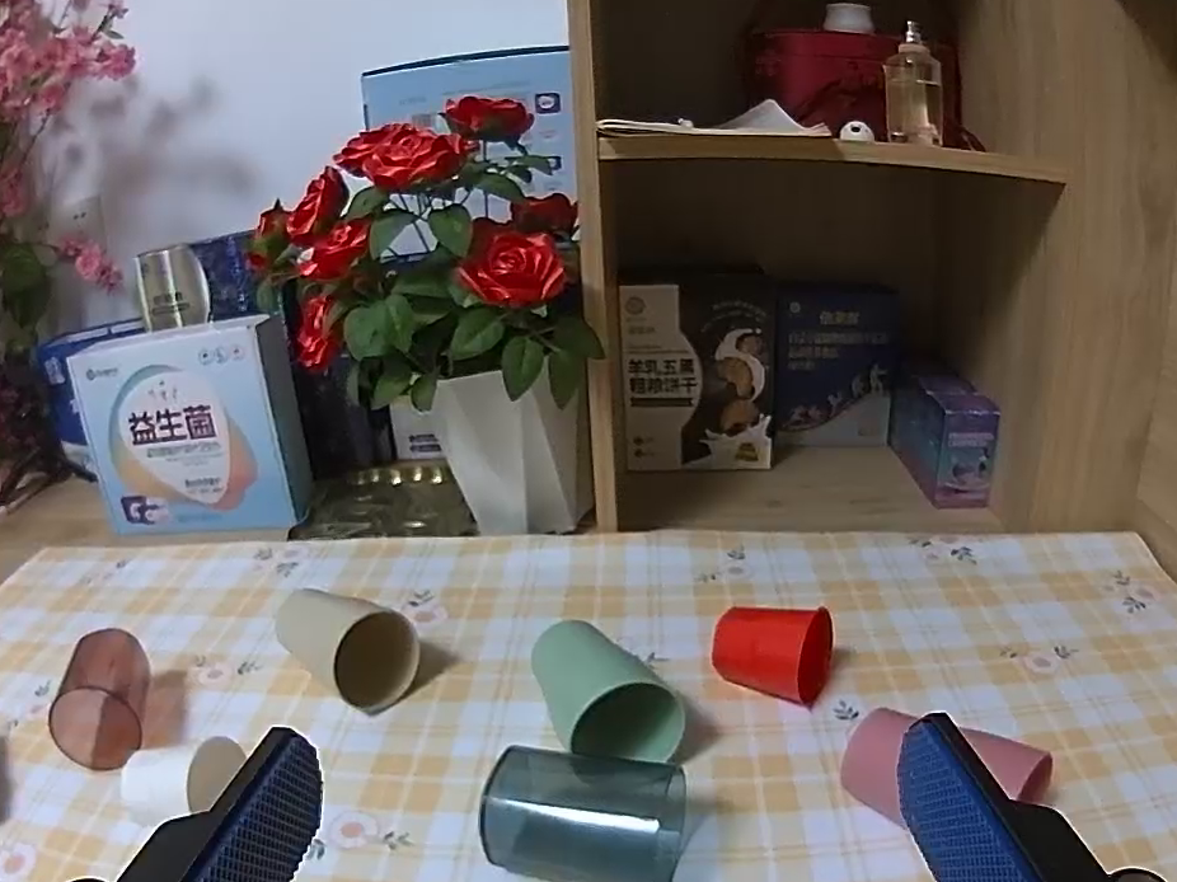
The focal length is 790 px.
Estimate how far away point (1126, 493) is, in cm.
66.7
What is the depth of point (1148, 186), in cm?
53.2
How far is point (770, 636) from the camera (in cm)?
48.7
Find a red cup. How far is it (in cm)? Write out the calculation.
Position in the image: (781, 652)
Edge pixels: (773, 609), (773, 695)
Apparent size = 695 - 609 = 86 px
Real size ≈ 5.6 cm
Depth = focal length × real size / apparent size = 790 × 5.6 / 86 = 51.4 cm
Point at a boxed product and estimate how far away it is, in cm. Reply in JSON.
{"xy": [195, 428], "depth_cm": 78.9}
